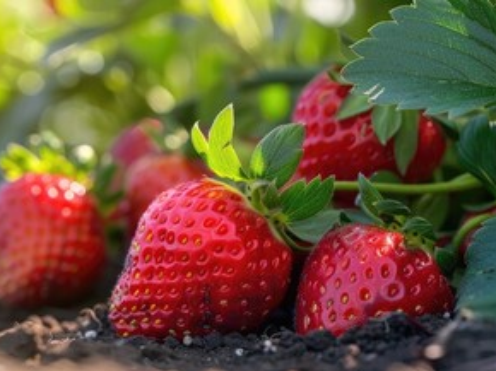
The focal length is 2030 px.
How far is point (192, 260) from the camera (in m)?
0.41
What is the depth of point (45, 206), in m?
0.49
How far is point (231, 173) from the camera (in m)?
0.41
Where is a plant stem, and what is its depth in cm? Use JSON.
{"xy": [430, 187], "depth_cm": 43.4}
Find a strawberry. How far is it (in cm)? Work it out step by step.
Pixel: (221, 240)
Edge pixels: (124, 335), (301, 129)
Size in the image = sqrt((301 - 124)^2 + (335 - 129)^2) = 272 px
Actual size ≈ 5.6 cm
Depth = focal length * actual size / size in the image = 2030 * 5.6 / 272 = 41.8 cm
